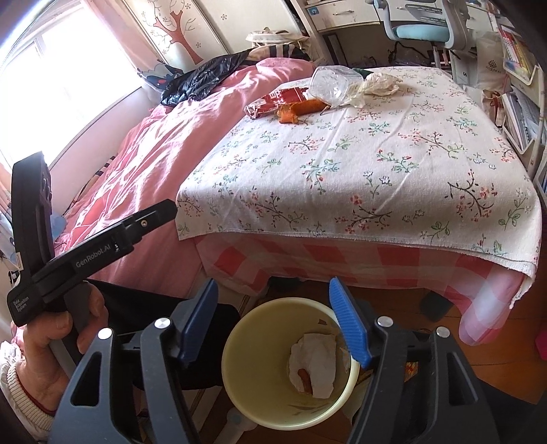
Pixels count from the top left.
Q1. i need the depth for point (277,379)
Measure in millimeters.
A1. 393

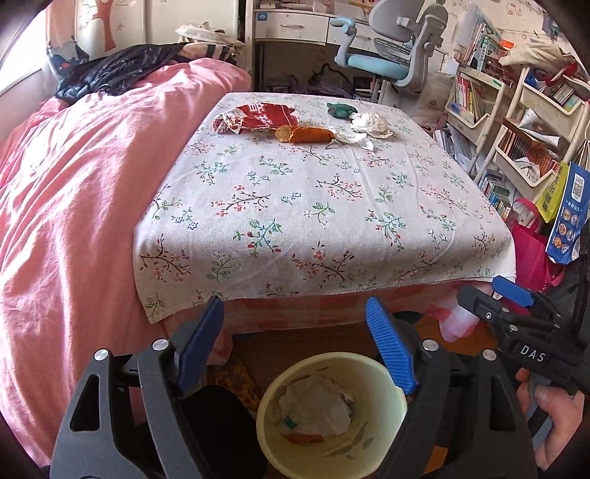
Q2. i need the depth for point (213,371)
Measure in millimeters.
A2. 410

